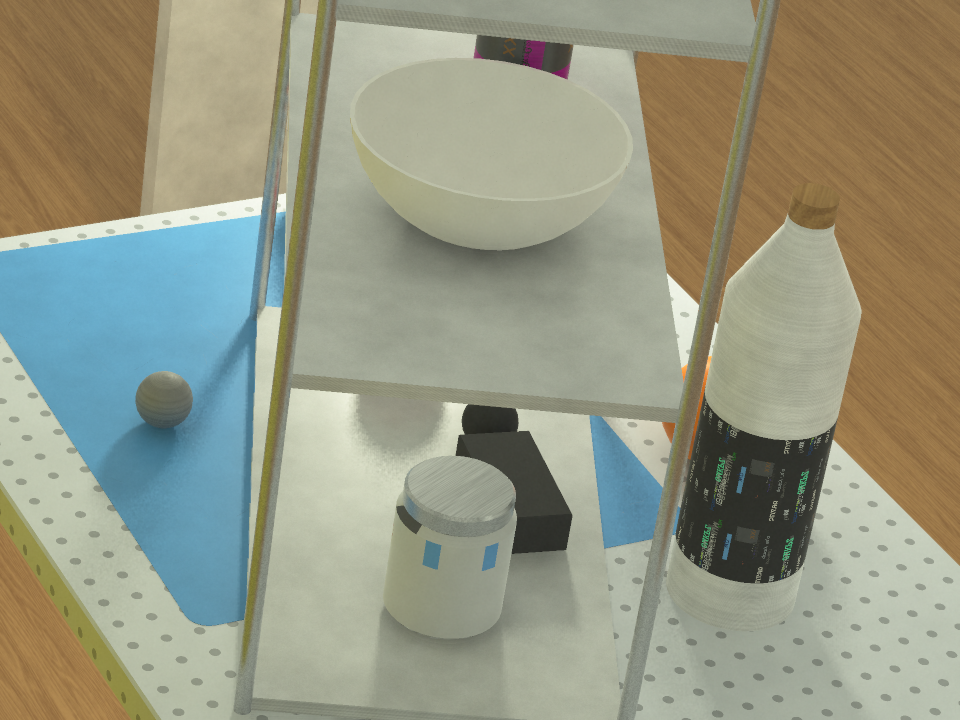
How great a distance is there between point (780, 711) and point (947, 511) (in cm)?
174.5

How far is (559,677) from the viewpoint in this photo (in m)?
2.161

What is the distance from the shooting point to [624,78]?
7.659 ft

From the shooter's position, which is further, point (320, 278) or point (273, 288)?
point (273, 288)

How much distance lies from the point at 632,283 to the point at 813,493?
20.6 centimetres

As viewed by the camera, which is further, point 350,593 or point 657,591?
point 350,593

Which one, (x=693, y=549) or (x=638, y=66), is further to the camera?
(x=638, y=66)

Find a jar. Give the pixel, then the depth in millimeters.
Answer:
[450, 548], 2131 millimeters

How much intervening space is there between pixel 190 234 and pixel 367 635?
507 millimetres

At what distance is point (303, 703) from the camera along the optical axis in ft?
6.915

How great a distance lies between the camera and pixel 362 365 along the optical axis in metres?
1.990

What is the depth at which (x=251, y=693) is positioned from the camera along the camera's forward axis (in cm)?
209.8

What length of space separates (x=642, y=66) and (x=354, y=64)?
2.438 meters

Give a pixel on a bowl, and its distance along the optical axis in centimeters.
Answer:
[488, 150], 219.3 centimeters

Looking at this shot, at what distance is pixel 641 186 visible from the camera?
221.2 centimetres

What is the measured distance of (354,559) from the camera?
2.238 m

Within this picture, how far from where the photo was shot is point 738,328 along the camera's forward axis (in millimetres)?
2137

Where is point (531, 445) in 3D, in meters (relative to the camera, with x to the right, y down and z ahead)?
(0.035, 0.059, 2.323)

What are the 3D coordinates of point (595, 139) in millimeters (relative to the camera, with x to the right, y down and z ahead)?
(74, -141, 2165)
